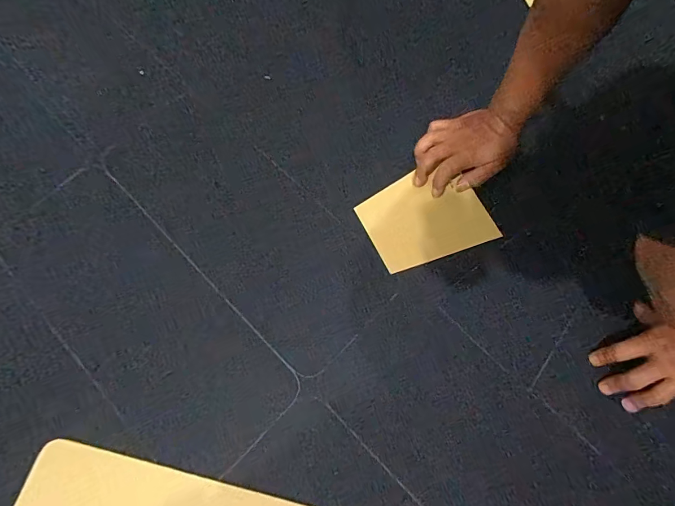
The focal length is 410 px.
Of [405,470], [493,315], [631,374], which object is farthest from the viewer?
[493,315]

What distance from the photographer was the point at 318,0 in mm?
1134

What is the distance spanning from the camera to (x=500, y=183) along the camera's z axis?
21.76 inches

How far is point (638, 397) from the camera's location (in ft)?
1.377

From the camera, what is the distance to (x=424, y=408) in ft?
1.671

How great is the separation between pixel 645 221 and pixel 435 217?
0.262 meters

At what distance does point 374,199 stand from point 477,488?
38.4 centimetres

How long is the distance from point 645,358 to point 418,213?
1.029 feet

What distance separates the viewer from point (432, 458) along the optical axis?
48.4 centimetres

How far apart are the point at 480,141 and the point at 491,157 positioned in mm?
27

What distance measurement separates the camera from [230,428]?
1.629 feet

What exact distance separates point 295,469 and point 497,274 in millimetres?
349

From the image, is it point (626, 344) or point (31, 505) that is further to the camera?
point (31, 505)

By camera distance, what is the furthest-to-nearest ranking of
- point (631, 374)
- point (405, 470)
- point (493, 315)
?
point (493, 315)
point (405, 470)
point (631, 374)

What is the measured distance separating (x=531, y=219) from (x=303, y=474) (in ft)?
1.399

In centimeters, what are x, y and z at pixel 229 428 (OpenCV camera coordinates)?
(-12.7, 21.0, 49.7)

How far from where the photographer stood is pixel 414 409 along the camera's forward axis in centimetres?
51.0

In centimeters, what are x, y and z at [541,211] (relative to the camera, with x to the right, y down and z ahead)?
(27.8, -5.6, 52.9)

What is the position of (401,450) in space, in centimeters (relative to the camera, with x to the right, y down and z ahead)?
(7.9, 24.0, 48.9)

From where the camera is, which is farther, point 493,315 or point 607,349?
point 493,315

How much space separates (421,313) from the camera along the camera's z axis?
1.791ft

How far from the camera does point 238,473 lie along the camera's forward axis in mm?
465
